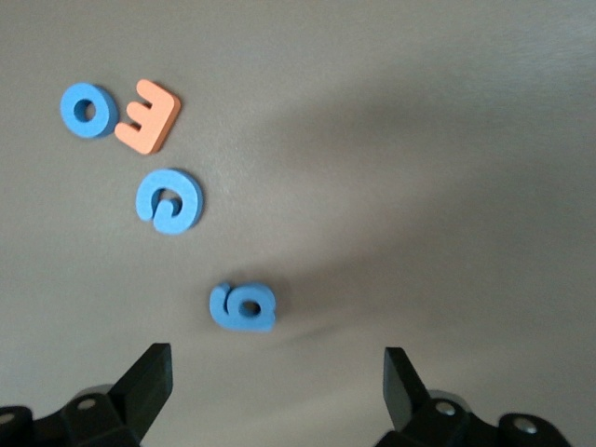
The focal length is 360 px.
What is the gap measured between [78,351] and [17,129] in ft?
0.38

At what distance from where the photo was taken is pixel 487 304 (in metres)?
0.16

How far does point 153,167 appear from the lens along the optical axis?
16.9 cm

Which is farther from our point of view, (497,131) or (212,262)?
(212,262)

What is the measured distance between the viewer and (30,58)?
0.17 meters

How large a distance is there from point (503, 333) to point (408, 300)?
0.05 meters

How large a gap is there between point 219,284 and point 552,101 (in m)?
0.17

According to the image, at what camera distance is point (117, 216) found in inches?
6.89

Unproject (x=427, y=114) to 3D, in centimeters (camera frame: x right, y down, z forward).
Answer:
(5.4, -4.8, 15.2)

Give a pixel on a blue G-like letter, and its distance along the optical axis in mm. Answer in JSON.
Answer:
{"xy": [169, 200], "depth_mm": 169}

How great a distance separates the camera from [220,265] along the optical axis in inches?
6.85

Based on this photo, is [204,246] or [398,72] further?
[204,246]

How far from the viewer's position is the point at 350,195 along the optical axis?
162mm

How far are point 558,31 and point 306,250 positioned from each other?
13.6 cm

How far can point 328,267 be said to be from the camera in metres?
0.17

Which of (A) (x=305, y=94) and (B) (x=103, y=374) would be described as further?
(B) (x=103, y=374)

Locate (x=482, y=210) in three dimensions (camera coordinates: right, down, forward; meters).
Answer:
(0.079, -0.007, 0.157)

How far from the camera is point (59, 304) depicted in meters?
0.19
